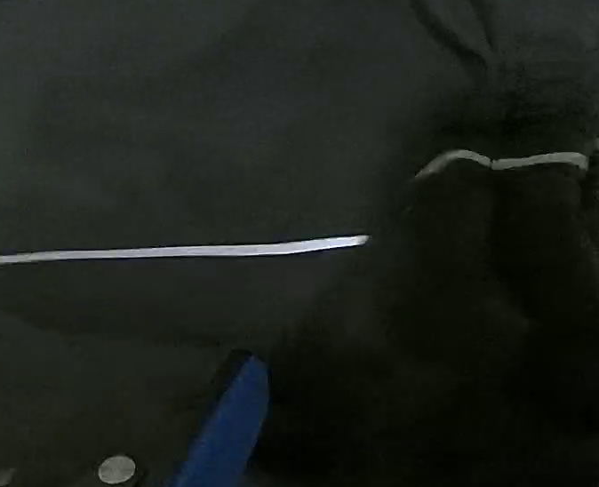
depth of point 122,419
16.5 cm.
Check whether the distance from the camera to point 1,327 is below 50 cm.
Yep.
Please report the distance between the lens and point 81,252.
19.0 cm.
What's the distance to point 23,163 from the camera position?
21.0 cm.
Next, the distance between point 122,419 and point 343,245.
9.0 cm.
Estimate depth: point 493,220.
14.0 cm.
